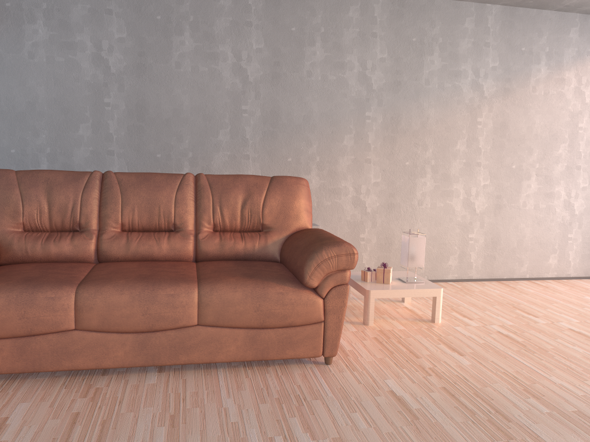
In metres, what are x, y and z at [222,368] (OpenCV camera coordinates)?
(-0.37, 0.75, 2.60)

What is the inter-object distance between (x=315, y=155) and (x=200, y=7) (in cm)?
147

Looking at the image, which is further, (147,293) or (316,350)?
(316,350)

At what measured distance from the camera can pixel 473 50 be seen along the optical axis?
4474 mm

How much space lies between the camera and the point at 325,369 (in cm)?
262

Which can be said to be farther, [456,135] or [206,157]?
[456,135]

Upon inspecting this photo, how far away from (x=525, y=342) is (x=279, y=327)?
1.60 m

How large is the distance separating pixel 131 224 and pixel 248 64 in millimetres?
1753

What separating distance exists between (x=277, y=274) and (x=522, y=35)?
11.1 feet

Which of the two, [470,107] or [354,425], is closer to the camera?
[354,425]

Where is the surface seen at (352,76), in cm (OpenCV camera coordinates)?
(48, -121, 427)

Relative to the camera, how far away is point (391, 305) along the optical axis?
151 inches

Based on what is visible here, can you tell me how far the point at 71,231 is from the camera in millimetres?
3015

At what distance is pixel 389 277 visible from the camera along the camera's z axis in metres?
3.50

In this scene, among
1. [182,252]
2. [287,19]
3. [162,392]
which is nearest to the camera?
[162,392]

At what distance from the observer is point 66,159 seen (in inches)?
153

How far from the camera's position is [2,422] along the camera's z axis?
202 cm

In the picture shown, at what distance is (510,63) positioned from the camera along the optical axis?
4.56 metres

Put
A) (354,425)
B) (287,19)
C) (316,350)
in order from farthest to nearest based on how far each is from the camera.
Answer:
1. (287,19)
2. (316,350)
3. (354,425)

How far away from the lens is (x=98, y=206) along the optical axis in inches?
119

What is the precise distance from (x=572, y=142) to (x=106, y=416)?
4586mm

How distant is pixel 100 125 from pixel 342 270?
2374 millimetres

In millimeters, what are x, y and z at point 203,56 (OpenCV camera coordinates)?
(-721, -1291, 4009)
